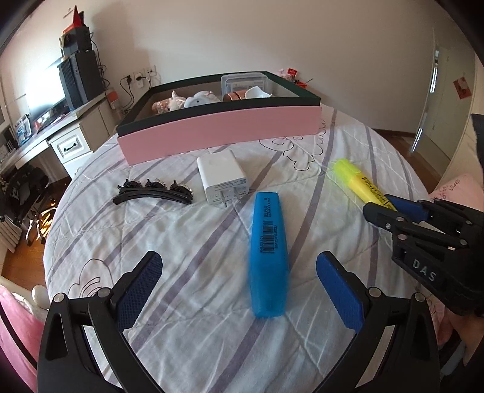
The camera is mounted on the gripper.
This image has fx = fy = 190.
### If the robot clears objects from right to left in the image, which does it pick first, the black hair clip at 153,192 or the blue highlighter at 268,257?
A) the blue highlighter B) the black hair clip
A

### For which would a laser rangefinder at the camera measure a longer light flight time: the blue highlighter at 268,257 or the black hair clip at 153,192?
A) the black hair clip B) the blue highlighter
A

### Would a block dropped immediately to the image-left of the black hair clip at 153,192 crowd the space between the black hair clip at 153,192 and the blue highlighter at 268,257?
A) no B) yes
A

